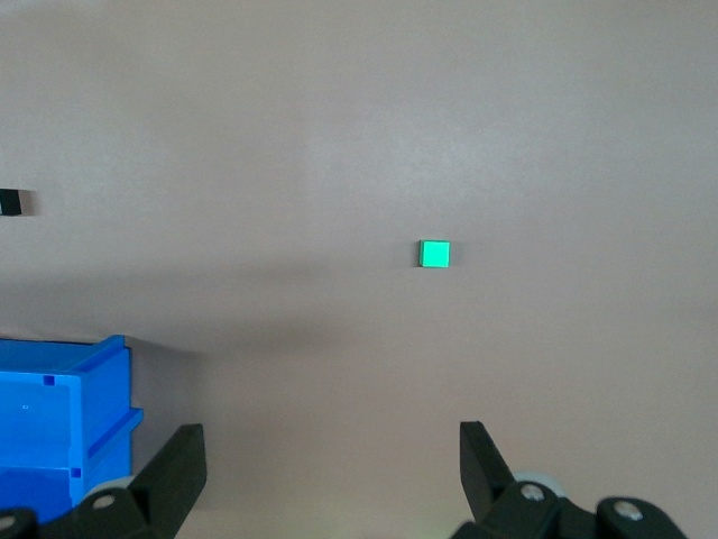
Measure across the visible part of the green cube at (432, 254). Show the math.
Real size ~ 4.0 cm
Endpoints: (420, 254), (449, 254)
Size in pixels = 449 - 420 = 29 px
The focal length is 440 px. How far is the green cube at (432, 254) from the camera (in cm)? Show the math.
Depth = focal length * real size / size in pixels = 440 * 4.0 / 29 = 60.7 cm
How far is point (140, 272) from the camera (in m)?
0.641
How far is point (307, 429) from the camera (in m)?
0.678
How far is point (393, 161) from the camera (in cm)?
61.5
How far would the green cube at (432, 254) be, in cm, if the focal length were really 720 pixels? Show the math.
Depth = focal length * real size / size in pixels = 720 * 4.0 / 29 = 99.3 cm
